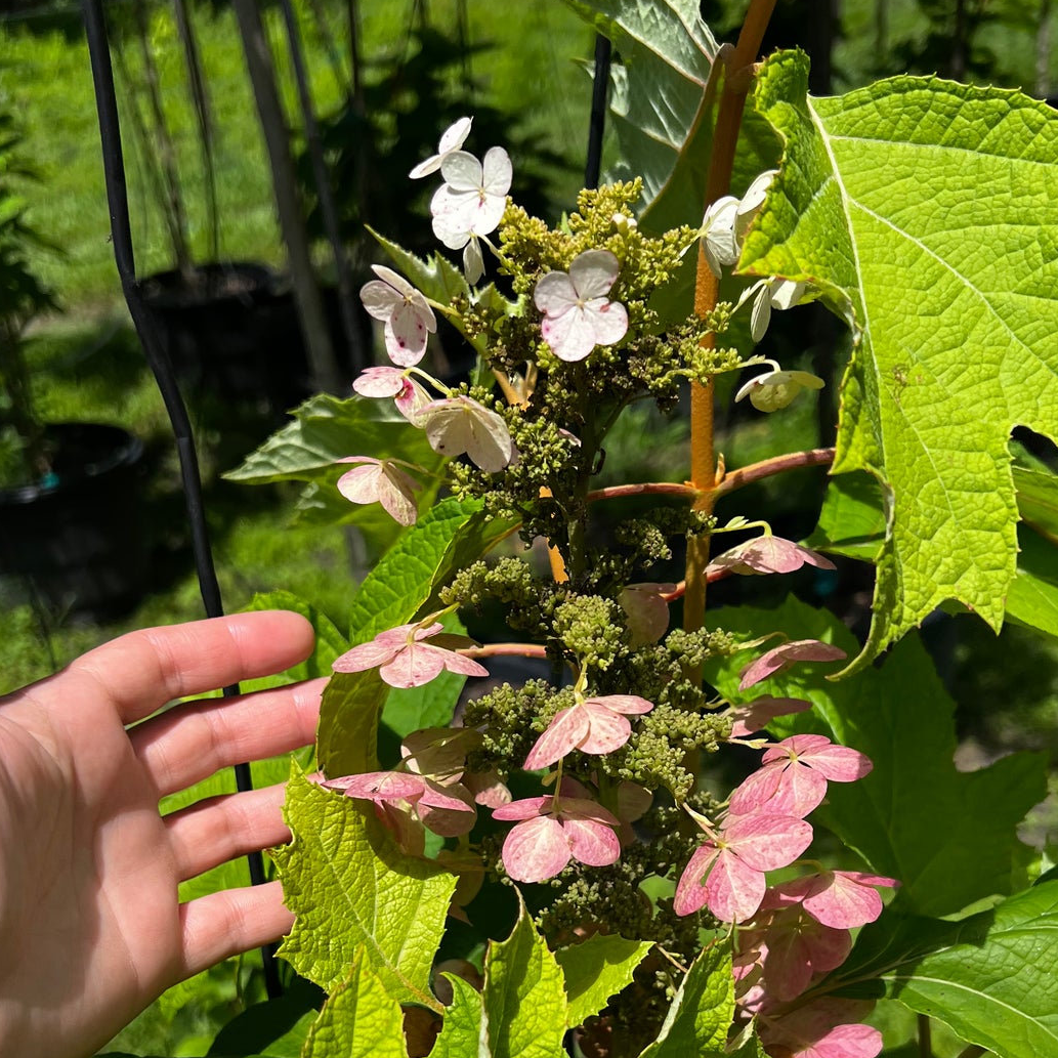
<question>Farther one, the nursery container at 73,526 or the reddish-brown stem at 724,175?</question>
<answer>nursery container</answer>
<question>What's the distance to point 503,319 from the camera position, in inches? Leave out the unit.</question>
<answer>25</answer>
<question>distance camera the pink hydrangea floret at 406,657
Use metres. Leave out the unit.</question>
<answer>0.62</answer>
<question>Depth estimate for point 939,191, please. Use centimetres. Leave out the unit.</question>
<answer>60</answer>
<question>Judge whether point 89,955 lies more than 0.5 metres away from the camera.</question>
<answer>yes</answer>
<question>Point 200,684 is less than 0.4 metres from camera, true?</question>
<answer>no</answer>
